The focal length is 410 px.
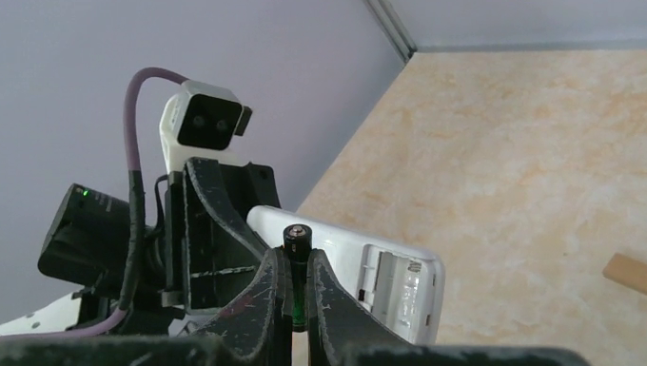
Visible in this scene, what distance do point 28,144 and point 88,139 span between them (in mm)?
79

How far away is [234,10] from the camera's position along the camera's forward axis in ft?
2.300

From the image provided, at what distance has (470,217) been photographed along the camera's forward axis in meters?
0.553

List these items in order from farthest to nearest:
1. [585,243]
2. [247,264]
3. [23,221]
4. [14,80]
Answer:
[23,221], [14,80], [585,243], [247,264]

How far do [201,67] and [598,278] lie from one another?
628 mm

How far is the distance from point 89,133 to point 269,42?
341 mm

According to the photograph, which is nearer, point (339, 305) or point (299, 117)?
point (339, 305)

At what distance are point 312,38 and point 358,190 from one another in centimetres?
30.9

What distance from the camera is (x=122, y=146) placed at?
25.56 inches

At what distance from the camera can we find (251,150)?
0.780 m

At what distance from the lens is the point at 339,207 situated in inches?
28.49

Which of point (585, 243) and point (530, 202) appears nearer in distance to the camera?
point (585, 243)

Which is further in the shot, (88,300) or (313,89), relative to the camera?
(313,89)

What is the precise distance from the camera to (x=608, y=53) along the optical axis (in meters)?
0.579

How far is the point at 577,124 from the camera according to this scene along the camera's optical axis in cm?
54.2

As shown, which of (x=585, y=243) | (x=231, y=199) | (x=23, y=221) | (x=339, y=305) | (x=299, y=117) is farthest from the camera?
(x=299, y=117)

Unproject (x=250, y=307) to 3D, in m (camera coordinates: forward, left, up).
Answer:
(0.090, 0.016, -0.028)

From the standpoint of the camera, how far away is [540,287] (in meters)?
0.447

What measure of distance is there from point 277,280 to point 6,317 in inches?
28.20

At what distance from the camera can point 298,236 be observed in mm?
137

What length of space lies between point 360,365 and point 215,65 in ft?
2.397

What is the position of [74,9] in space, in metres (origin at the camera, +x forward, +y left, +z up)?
(0.574, 0.350, 0.243)

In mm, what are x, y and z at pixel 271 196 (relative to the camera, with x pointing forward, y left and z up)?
(287, 36, -10)
